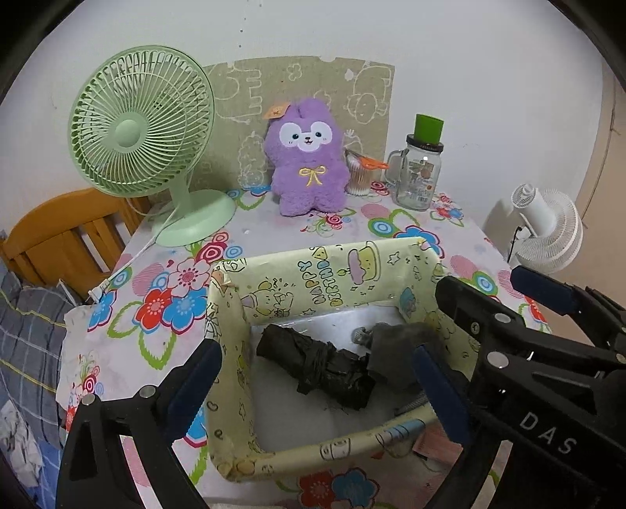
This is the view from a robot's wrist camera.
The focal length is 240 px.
Between the surface at (238, 392) and the surface at (249, 326), the nearer to the camera turns out to be the surface at (238, 392).
Measured in 3D, the distance from the surface at (272, 89) to the surface at (333, 264) is 0.39 m.
Between the surface at (364, 477) and the surface at (272, 89), the one closer to the camera is the surface at (364, 477).
The distance between the lens and the surface at (359, 257) is 0.21 m.
The surface at (268, 349) sits 0.20 m from the camera.
The depth at the surface at (333, 264) is 0.21 m.
Measured in 3D, the distance from the surface at (359, 257) to the surface at (238, 392) is 0.15 m.
